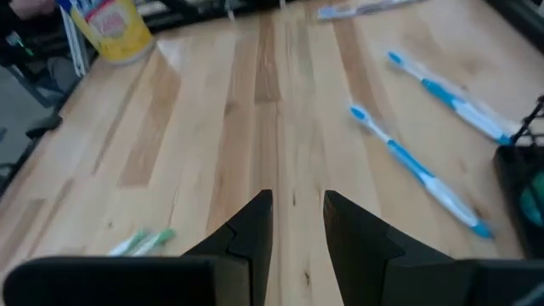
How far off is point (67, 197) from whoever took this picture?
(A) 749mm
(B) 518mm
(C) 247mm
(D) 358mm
(D) 358mm
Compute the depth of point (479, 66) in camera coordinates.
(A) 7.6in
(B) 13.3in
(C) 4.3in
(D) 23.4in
(B) 13.3in
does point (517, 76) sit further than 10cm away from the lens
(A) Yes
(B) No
(A) Yes
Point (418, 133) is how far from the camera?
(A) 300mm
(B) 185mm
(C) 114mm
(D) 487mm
(A) 300mm
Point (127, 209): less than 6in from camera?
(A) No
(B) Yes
(A) No
